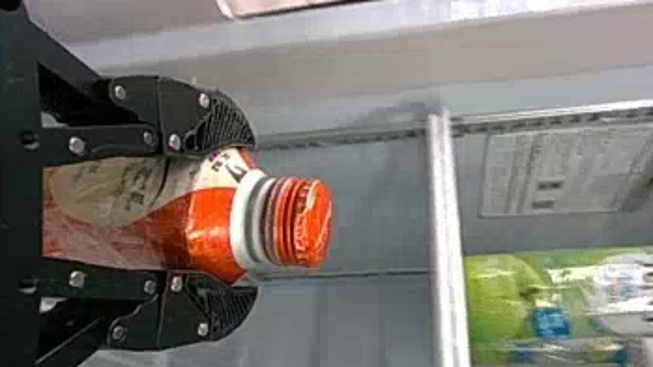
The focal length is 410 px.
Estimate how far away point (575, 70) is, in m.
0.277
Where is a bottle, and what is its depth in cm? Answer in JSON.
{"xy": [652, 291], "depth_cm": 21.4}
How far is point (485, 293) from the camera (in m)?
0.232
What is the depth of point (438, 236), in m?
0.232
